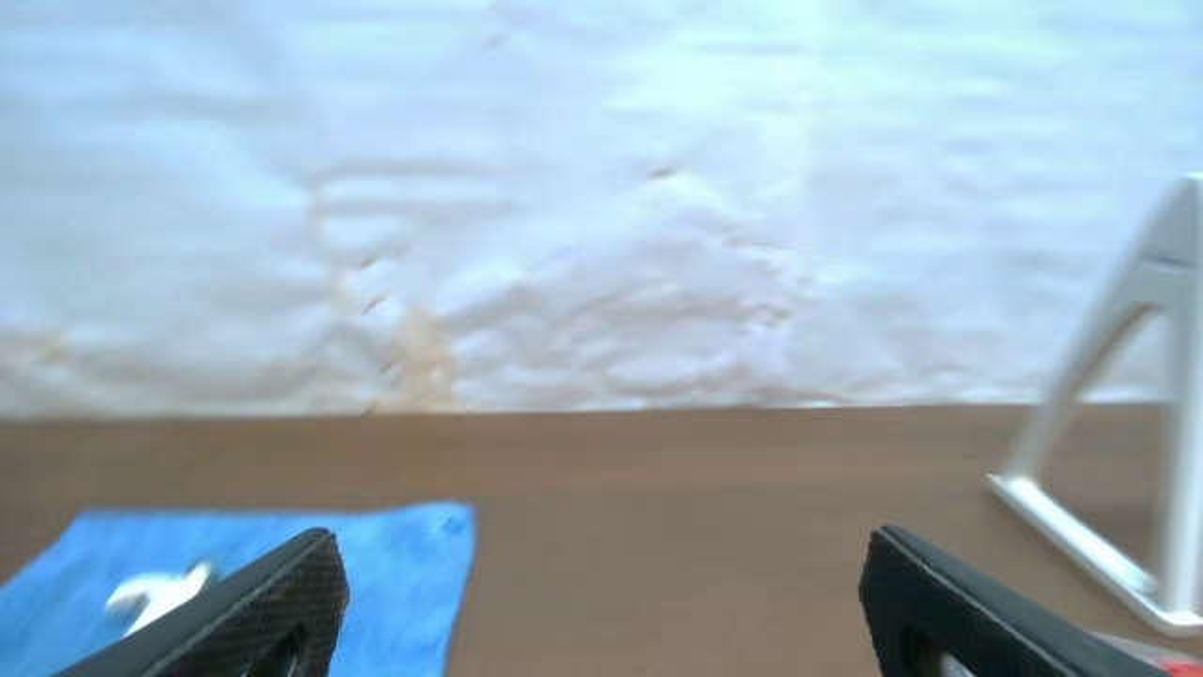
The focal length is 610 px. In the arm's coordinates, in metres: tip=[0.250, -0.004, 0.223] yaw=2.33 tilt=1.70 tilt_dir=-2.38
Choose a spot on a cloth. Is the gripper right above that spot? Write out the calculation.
Cloth: pixel (403, 546)
Going straight down, the gripper lands: below the image
Offset right in the image ≈ -0.145 m
Offset up in the image ≈ 0.282 m
Image right, in the arm's axes = (cos(yaw), sin(yaw)) = (cos(2.33), sin(2.33)) = (-0.688, 0.725)
Image up, in the arm's axes = (-sin(yaw), cos(yaw)) = (-0.725, -0.688)
Move = offset right × image right + offset up × image up = -0.145 × (-0.688, 0.725) + 0.282 × (-0.725, -0.688) = (-0.105, -0.299) m
Target = tip + move = (0.250, -0.004) + (-0.105, -0.299) = (0.145, -0.303) m
Length of the move = √((-0.105)² + (-0.299)²) = 0.317 m
Lined up (within 0.02 m)? 0.317 ≥ 0.02, so no
